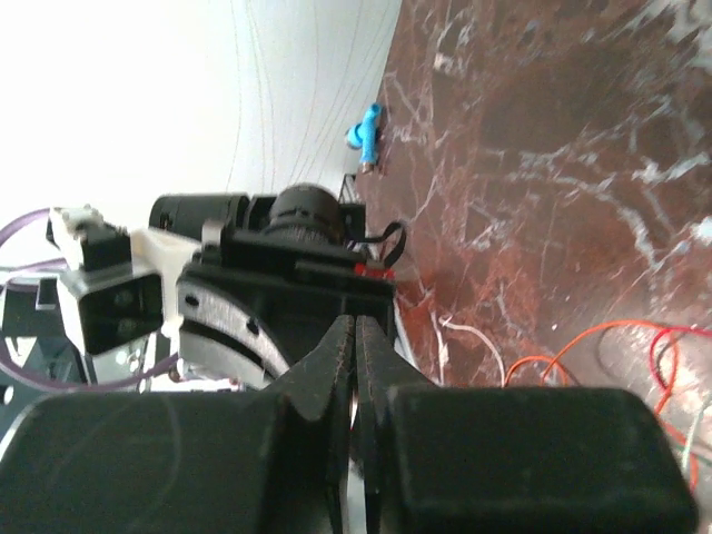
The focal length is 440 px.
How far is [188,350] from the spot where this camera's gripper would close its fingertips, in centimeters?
10.2

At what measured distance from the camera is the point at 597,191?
28.7 centimetres

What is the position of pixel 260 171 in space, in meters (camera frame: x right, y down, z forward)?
(-0.186, -0.187, 0.829)

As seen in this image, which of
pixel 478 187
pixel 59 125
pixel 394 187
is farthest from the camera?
pixel 59 125

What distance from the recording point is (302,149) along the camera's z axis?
814 millimetres

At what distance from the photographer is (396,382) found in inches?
3.38

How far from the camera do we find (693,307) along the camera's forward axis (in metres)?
0.225

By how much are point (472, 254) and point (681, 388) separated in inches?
8.78

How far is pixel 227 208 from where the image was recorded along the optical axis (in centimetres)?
27.7

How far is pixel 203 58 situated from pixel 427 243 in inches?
18.36

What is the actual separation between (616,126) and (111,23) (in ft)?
2.223

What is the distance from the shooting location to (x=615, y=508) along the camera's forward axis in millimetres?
29

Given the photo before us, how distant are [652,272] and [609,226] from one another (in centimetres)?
4.3

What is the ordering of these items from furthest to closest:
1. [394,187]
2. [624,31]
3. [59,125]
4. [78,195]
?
[78,195], [59,125], [394,187], [624,31]

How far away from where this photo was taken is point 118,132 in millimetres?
728

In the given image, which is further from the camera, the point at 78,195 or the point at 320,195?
the point at 78,195

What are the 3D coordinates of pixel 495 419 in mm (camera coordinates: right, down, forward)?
(10, 11, 32)

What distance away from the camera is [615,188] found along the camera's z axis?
10.77 inches

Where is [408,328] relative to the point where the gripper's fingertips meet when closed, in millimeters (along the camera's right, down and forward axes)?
(70, 57, 410)

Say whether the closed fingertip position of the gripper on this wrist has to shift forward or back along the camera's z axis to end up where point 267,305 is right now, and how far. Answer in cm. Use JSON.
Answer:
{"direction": "forward", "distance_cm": 5.1}

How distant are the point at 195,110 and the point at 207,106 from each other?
2.2 centimetres

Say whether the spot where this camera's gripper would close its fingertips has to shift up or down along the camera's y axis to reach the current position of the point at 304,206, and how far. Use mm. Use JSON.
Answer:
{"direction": "up", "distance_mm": 58}

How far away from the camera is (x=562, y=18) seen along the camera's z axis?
0.325 meters

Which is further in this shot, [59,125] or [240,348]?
[59,125]

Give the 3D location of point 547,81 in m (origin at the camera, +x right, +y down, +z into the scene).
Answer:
(0.147, -0.147, 0.337)

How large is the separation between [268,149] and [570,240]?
620 mm

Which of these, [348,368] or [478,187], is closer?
[348,368]
